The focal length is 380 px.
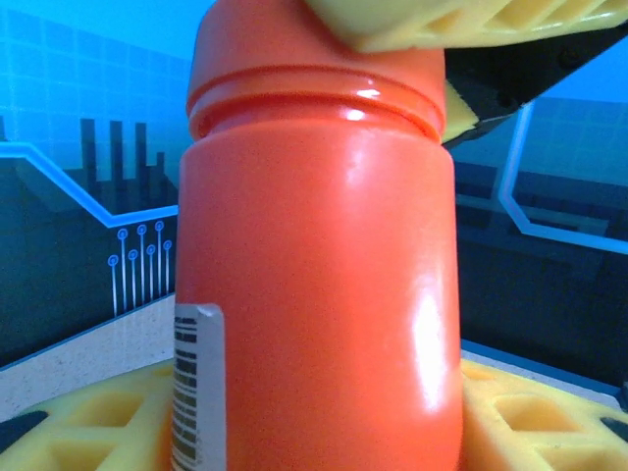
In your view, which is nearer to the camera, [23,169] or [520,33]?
[520,33]

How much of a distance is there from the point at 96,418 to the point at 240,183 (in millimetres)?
49

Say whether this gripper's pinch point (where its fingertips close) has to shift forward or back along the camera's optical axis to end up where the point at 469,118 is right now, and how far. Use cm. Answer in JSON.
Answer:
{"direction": "forward", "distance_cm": 2.1}

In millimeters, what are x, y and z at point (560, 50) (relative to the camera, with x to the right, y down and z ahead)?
(70, -52, 107)

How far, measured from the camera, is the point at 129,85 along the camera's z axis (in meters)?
0.553

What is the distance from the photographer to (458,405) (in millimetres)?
61

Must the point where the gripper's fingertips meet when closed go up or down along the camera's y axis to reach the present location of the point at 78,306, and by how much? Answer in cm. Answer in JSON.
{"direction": "down", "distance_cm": 7.0}

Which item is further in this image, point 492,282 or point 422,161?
point 492,282

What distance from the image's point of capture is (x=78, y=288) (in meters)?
0.548

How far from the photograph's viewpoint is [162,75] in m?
0.601

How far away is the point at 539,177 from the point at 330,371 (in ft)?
2.103

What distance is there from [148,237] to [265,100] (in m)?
0.648

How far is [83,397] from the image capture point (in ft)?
0.216

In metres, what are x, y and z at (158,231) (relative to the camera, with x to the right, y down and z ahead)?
(-0.271, -0.007, 0.663)

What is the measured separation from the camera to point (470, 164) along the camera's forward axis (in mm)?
620

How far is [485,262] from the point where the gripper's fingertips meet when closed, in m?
0.615

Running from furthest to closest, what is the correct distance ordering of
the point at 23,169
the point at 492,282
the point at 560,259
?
the point at 492,282
the point at 560,259
the point at 23,169

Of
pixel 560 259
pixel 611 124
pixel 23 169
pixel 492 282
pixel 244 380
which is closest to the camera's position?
pixel 244 380

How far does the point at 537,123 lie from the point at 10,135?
69.9cm

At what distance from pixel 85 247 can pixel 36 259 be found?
0.067 metres

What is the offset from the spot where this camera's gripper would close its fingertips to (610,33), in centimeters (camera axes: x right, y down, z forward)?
(7.6, -8.7, 0.6)

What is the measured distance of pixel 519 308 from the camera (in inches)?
24.68

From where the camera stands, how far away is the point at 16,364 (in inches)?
18.39

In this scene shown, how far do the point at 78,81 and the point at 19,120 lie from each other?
3.53 inches

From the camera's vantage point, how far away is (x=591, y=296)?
57.9cm

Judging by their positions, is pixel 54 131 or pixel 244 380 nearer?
pixel 244 380

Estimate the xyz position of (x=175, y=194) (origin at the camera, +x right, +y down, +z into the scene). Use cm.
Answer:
(-24.8, -7.2, 68.1)
